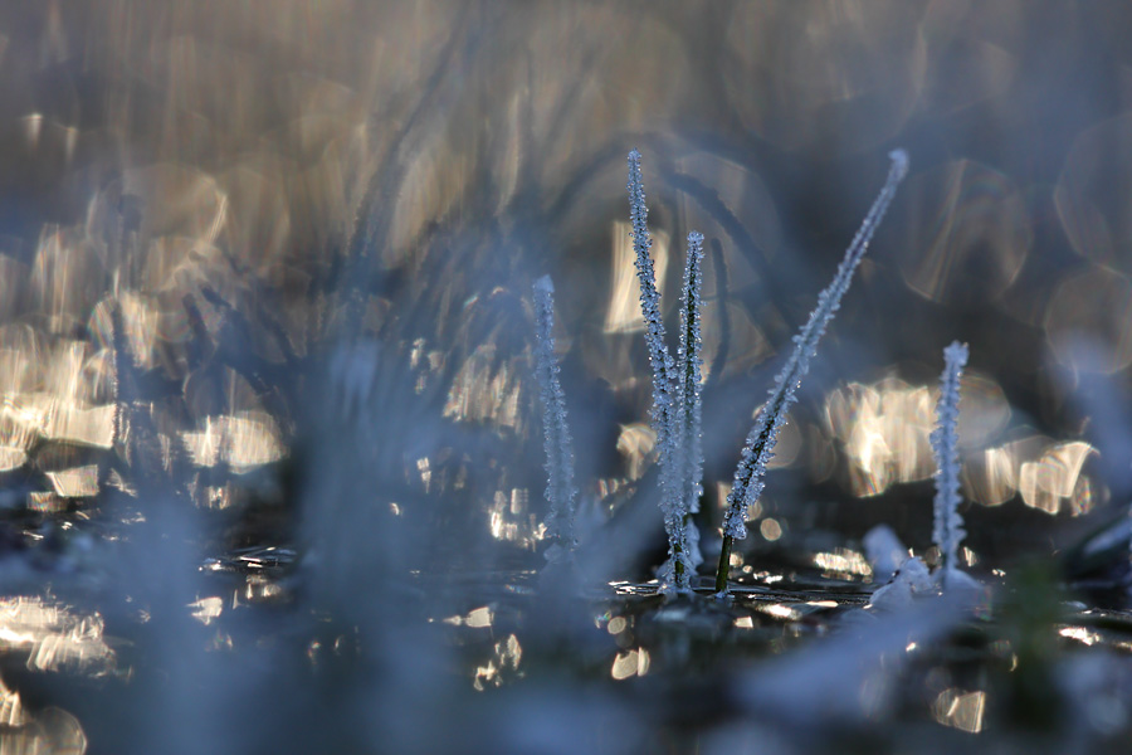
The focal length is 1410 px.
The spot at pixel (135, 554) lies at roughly 20.3 centimetres from the camera.
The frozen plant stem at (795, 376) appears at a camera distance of 20.6 centimetres.
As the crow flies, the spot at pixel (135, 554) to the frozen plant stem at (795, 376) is 9.9 centimetres.
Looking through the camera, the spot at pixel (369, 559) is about 20.5 centimetres away.
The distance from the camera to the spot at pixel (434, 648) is 18.5 centimetres.
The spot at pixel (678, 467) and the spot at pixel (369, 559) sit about 4.8 centimetres from each other.
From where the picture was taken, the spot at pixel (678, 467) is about 21.0 centimetres away.
